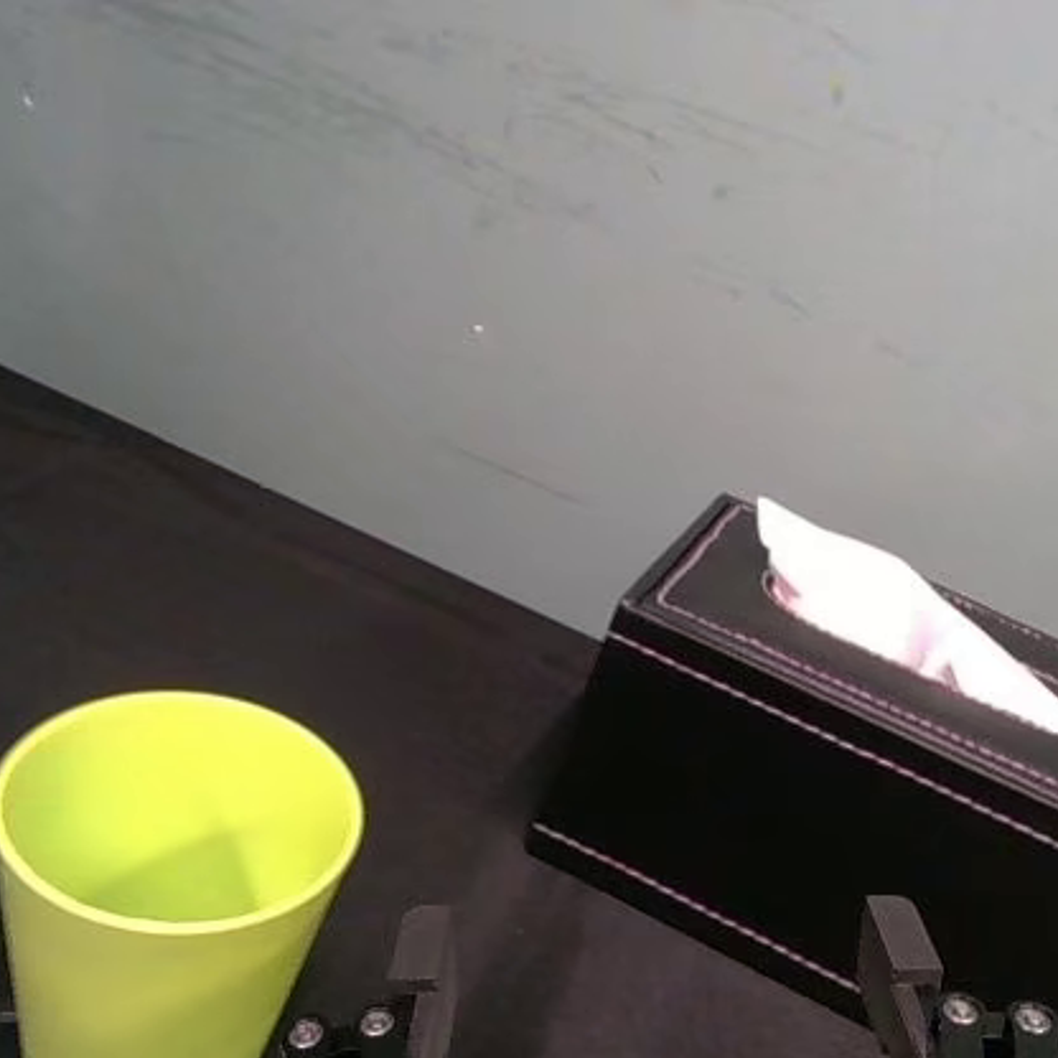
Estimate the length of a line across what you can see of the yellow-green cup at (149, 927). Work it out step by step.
True span ≈ 5.5 cm
Edge pixels: (8, 948), (328, 901)
Span in pixels = √((328 − 8)² + (948 − 901)²) = 323 px
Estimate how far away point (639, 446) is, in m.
0.683
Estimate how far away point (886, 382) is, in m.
0.615
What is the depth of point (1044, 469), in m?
0.601
